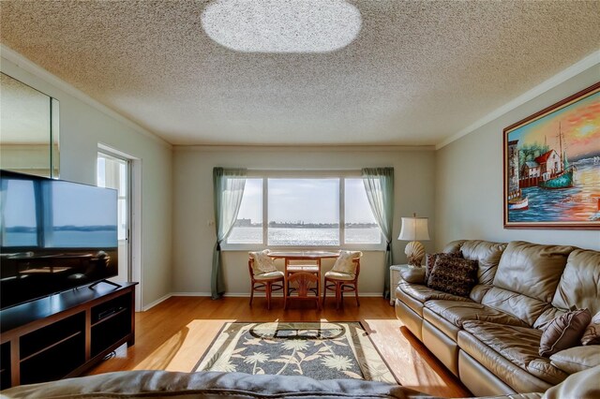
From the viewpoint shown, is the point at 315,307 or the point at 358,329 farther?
the point at 315,307

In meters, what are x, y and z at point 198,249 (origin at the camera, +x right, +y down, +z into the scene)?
(-1.75, 0.86, 5.16)

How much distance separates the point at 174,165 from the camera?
17.1 ft

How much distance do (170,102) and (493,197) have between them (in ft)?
12.6

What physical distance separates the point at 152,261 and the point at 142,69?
2.97 meters

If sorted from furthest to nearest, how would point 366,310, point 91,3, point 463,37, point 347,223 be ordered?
1. point 347,223
2. point 366,310
3. point 463,37
4. point 91,3

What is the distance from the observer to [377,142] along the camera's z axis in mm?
5000

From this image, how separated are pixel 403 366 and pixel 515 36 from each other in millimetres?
2738

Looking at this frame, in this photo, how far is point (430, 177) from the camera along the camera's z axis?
5215 mm

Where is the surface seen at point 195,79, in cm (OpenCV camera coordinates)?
(-93, -107, 268)

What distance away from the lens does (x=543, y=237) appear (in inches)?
112

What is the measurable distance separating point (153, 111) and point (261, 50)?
193cm

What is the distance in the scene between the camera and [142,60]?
92.4 inches

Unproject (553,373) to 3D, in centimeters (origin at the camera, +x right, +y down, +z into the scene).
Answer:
(134, 92, 158)

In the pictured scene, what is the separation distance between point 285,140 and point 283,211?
1.24m

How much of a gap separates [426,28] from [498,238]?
2.65 metres

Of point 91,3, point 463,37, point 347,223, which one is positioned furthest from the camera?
point 347,223

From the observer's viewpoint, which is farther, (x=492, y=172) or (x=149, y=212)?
(x=149, y=212)

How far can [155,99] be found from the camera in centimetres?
314

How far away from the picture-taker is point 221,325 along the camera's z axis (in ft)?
12.1

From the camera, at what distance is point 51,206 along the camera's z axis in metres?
2.27

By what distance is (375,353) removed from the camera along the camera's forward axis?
2.94 m

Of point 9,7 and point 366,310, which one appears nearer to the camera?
point 9,7
